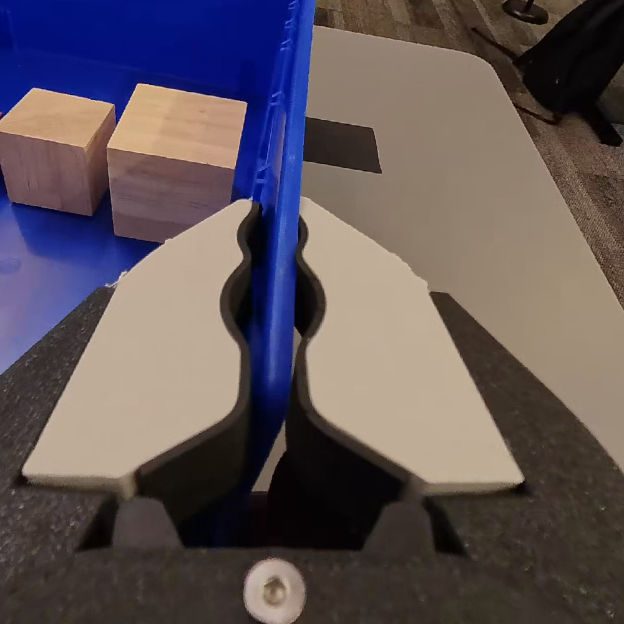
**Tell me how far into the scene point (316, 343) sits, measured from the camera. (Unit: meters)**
About 0.084 m from the camera.

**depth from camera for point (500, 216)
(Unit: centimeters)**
The depth is 29.8 cm.

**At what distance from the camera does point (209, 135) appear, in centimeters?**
20.0 cm, roughly.

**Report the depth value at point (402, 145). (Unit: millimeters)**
I'd say 322 mm.

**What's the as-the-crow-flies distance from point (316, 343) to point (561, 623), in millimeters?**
Around 45 mm, point to point.

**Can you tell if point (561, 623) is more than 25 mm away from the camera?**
Yes

